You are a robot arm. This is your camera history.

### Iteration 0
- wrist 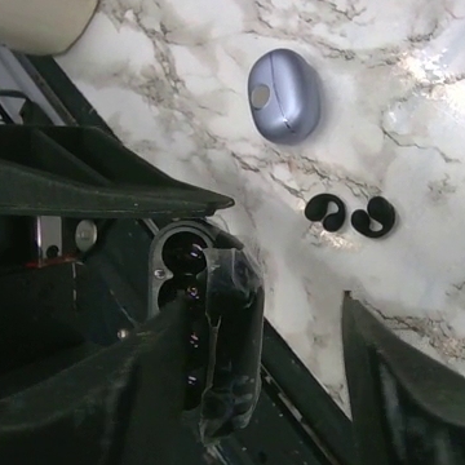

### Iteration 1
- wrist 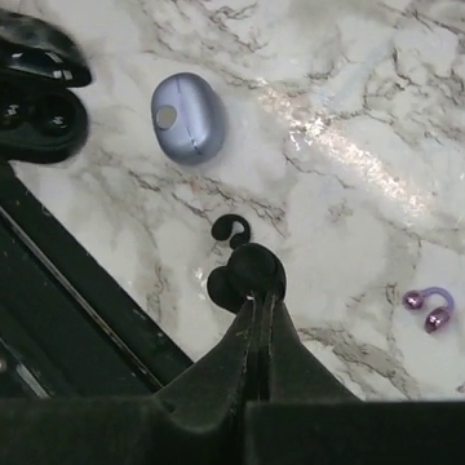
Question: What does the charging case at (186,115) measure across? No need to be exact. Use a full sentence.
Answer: For the charging case at (186,115), the width is 5 centimeters.

